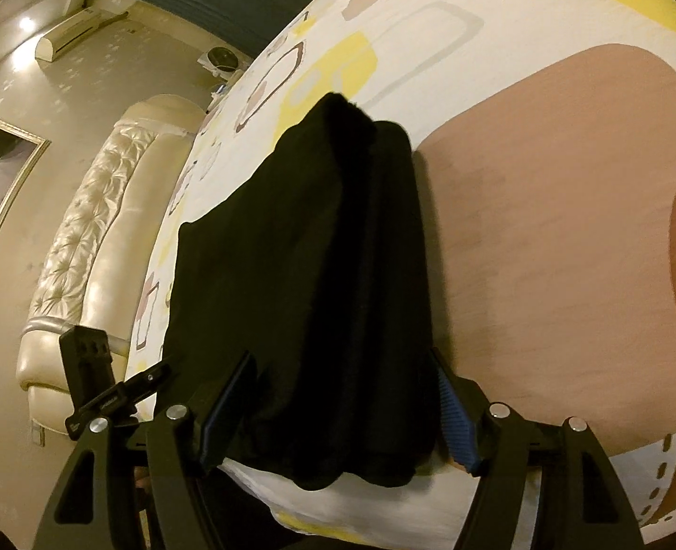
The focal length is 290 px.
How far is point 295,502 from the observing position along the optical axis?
140mm

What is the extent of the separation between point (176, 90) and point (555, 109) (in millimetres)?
2609

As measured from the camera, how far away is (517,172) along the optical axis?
109 mm

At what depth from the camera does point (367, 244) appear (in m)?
0.120

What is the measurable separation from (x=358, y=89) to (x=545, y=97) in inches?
7.45

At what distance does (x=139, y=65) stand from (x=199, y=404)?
287.8 centimetres

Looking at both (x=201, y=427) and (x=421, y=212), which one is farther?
(x=421, y=212)

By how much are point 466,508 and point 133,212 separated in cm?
152.2

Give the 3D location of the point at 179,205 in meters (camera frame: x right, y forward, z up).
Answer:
(-0.574, 0.925, 0.254)

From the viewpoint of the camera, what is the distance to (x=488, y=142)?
12.4cm

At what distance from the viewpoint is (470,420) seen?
0.220 ft

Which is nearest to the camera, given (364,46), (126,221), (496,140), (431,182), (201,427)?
(201,427)

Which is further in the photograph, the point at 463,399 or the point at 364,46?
the point at 364,46

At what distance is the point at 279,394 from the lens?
0.100m

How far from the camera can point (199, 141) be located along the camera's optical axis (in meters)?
1.278

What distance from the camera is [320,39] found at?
0.436m

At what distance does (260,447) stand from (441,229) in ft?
0.407

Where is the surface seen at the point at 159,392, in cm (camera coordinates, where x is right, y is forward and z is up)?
(-17.4, 22.9, -11.4)

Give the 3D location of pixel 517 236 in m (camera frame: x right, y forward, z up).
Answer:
(0.073, 0.103, 0.016)

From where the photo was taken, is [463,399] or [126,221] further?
[126,221]

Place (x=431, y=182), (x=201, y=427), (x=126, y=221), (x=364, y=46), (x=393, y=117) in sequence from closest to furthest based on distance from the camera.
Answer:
(x=201, y=427)
(x=431, y=182)
(x=393, y=117)
(x=364, y=46)
(x=126, y=221)

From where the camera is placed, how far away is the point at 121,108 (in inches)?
55.19

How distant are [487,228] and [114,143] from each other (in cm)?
187.0
